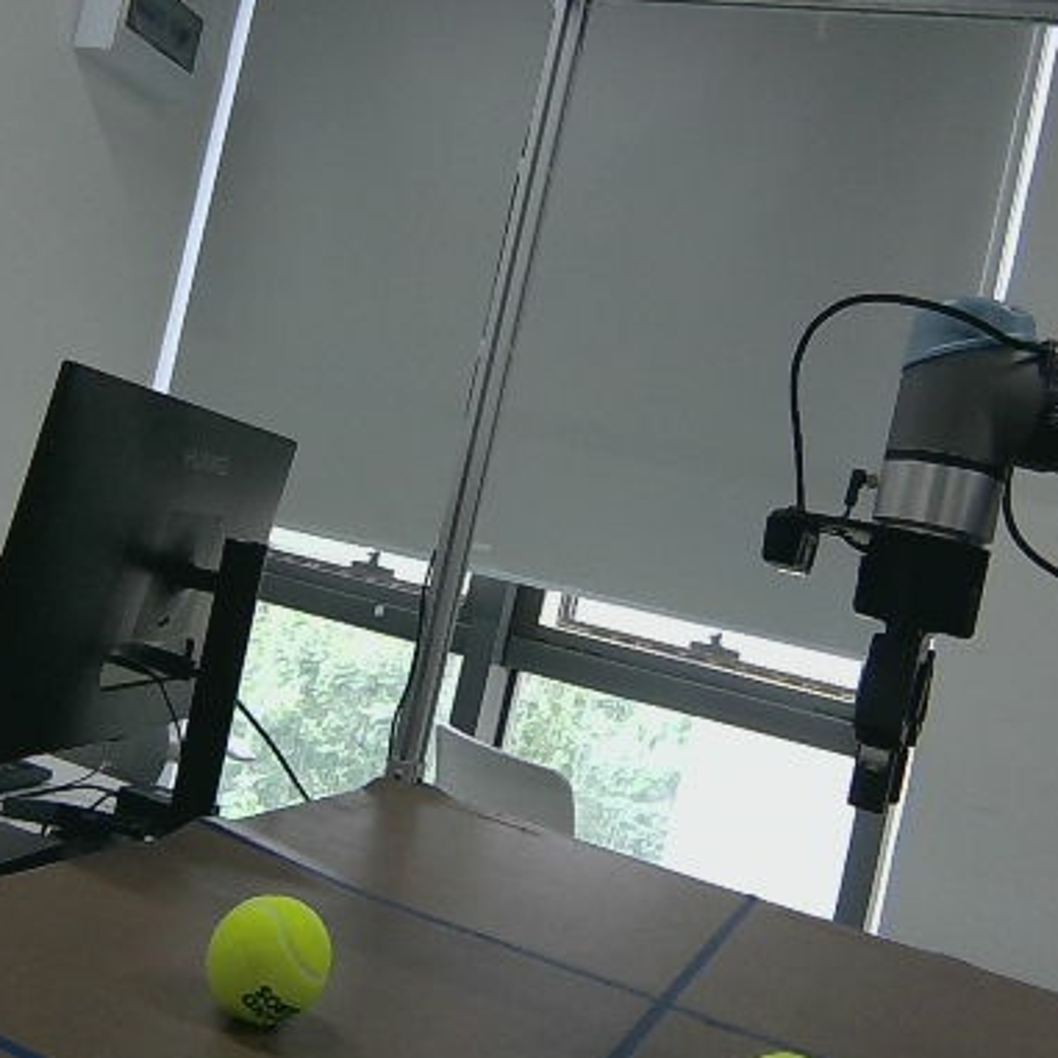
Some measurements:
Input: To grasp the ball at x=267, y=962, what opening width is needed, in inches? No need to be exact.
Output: Probably around 3 in.
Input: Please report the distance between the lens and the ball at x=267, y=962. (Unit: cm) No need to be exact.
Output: Roughly 70 cm from the viewpoint.
